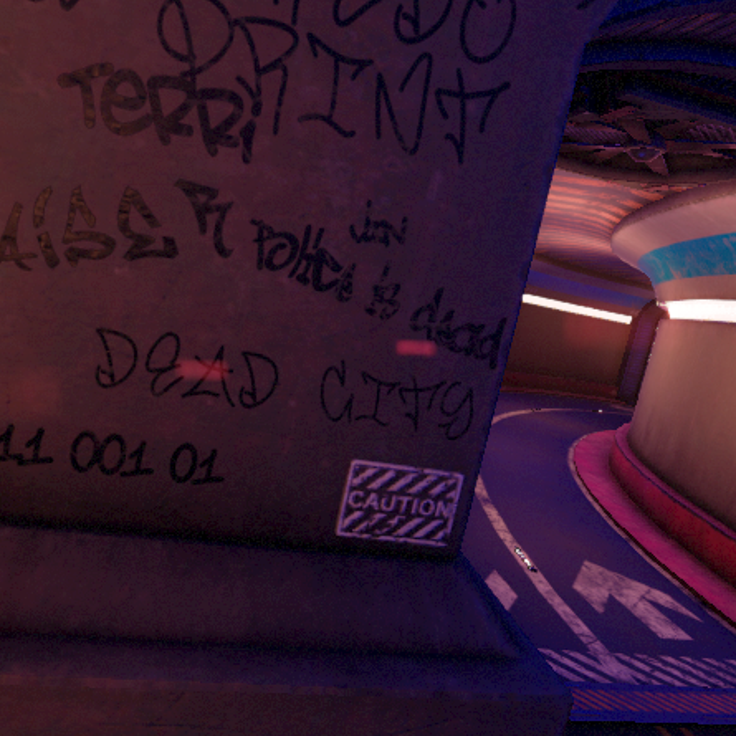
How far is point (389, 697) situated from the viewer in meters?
3.49

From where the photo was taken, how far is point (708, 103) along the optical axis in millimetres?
10315

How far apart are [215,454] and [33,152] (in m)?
2.19

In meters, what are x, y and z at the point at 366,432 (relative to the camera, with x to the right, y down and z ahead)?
(-0.03, 0.46, 3.85)

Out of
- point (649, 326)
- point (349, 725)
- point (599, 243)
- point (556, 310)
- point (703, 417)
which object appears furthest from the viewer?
point (649, 326)

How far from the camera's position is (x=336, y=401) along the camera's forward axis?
3745mm

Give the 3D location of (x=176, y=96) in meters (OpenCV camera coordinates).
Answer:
(-1.17, -1.65, 3.10)

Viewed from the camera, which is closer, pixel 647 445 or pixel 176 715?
pixel 176 715

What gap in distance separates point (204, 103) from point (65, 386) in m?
1.99

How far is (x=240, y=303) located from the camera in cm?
344

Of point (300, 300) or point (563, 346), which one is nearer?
point (300, 300)

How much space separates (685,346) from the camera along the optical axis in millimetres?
22527

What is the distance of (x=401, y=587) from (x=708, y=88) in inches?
424

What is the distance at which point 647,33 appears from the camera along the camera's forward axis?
842cm

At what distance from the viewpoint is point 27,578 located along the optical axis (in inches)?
127

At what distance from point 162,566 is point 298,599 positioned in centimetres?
96

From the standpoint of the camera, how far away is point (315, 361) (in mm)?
3647

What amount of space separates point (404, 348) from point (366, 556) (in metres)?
1.61

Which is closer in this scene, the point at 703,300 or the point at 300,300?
the point at 300,300

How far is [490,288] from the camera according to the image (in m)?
3.86

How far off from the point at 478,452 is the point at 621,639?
1113 centimetres

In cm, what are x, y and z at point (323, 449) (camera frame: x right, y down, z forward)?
(-33, 58, 379)

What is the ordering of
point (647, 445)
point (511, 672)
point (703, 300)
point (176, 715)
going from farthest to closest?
point (647, 445), point (703, 300), point (511, 672), point (176, 715)
